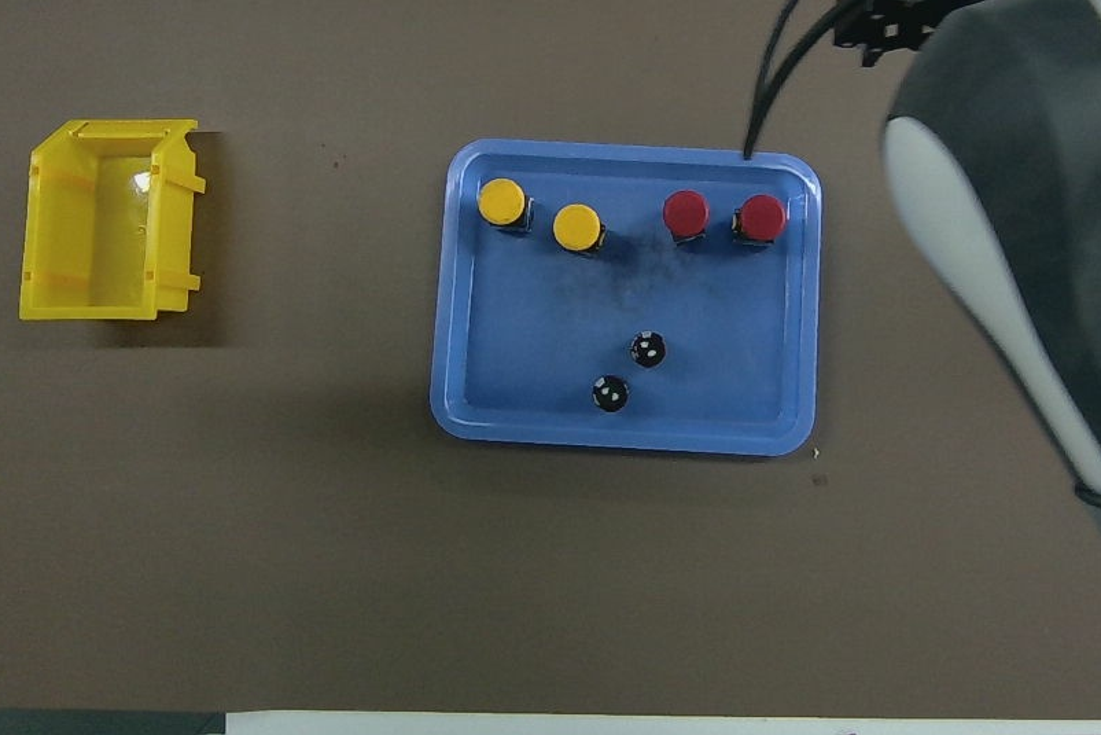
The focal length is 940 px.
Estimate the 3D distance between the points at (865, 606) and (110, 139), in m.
0.78
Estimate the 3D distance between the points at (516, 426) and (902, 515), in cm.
35.1
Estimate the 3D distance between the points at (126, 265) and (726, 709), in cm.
66.0
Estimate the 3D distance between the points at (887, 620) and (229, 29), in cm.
79.9
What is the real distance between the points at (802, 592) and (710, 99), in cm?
44.8
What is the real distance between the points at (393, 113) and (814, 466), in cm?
50.2
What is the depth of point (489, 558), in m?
0.82
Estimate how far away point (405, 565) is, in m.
0.82
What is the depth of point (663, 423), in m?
0.82
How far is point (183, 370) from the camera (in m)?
0.84
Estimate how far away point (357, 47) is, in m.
0.88
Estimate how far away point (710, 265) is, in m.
0.85
